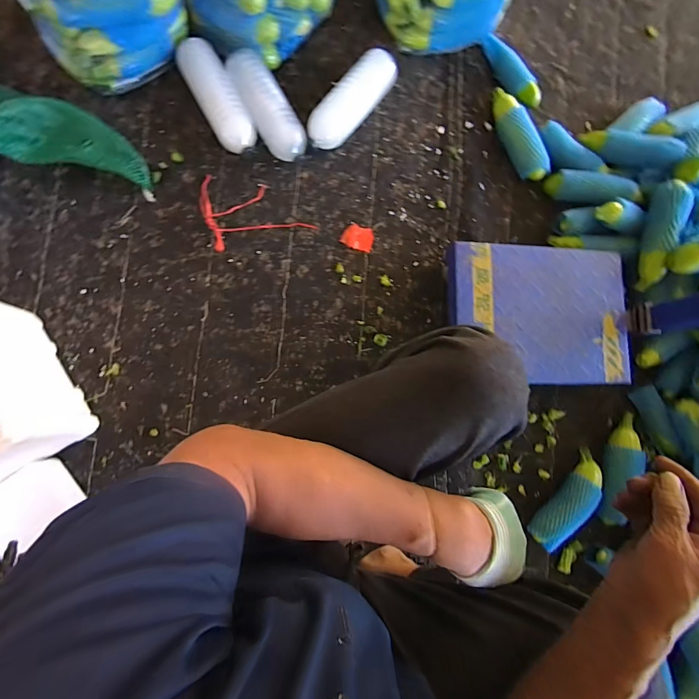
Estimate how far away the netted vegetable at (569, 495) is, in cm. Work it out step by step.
Edge pixels: (598, 465), (541, 546)
Real size ≈ 21.4 cm
Apparent size = √((598 − 541)² + (546 − 465)²) = 99 px
Focal length ≈ 370 px
Distance from the camera = focal length × real size ÷ apparent size = 370 × 21.4 ÷ 99 = 80.0 cm
